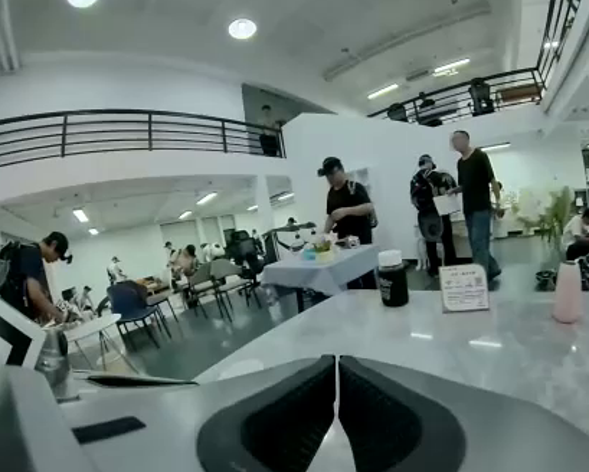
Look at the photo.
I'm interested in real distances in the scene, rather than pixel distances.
Q: How long would a straight line from the spot at x=183, y=87 to the spot at x=405, y=186 be?
A: Best guess: 4.88 metres.
Q: Check if the spot at x=386, y=334 is closer to camera than the spot at x=481, y=384.
A: nope
Q: I'd like the distance from the camera to the spot at x=277, y=294.
A: Estimated at 1.83 metres.
Q: how far apart the spot at x=172, y=167 and the spot at x=481, y=384
A: Around 4.53 metres, point to point.
Q: In terms of distance from the camera, does the spot at x=295, y=193 exceed the spot at x=172, y=167?
A: yep
Q: camera to the spot at x=183, y=87 distance pls
A: About 4.06 metres from the camera.
